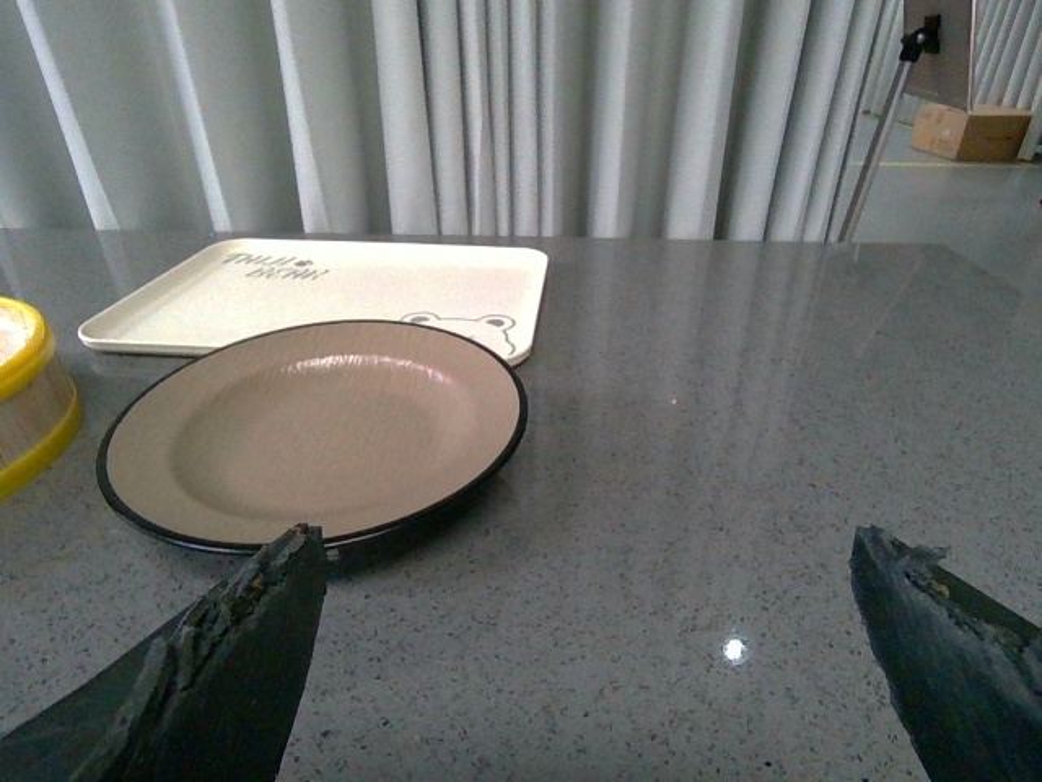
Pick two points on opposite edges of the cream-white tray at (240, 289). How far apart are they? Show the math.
Physical size ≈ 37.2 cm
Edge pixels: (132, 294), (537, 305)
Size in the image = √((537 - 132)² + (305 - 294)²) = 405 px
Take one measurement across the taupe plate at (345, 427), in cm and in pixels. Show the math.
Physical size ≈ 21.4 cm
Edge pixels: (101, 445), (524, 423)
Size in the image = √((524 - 101)² + (445 - 423)²) = 424 px
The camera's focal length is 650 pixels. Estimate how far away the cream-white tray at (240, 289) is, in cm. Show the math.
Distance from the camera = focal length · physical size / size in the image = 650 · 37.2 / 405 = 59.7 cm
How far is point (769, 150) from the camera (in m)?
0.734
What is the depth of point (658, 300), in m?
0.615
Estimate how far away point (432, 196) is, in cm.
77.8
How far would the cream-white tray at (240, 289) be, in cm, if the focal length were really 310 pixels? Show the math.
Distance from the camera = focal length · physical size / size in the image = 310 · 37.2 / 405 = 28.5 cm
